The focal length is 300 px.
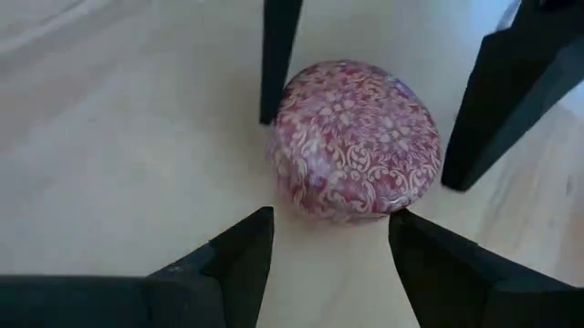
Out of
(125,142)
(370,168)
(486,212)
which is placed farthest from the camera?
(486,212)

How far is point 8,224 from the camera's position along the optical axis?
102 mm

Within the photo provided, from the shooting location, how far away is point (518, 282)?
5.1 centimetres

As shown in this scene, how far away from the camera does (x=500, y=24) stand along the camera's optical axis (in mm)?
209

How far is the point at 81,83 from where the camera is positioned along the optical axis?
0.411ft

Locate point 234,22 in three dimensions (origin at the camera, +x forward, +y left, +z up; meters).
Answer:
(0.156, 0.032, 0.077)

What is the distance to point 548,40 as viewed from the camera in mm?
98

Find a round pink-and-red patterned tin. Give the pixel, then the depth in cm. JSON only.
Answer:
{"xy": [356, 137], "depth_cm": 10.1}

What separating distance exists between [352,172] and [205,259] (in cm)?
5.3

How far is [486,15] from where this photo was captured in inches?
8.17

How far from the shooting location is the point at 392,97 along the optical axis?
0.113 m

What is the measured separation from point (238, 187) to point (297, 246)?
0.035 m

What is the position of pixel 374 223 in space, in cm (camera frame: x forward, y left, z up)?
(13.4, -3.6, -2.5)

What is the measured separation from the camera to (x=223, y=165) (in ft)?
0.417

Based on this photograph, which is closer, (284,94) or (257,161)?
(284,94)

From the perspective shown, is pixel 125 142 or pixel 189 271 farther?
pixel 125 142

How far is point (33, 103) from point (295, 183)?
11.1cm

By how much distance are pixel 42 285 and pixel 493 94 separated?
0.133m
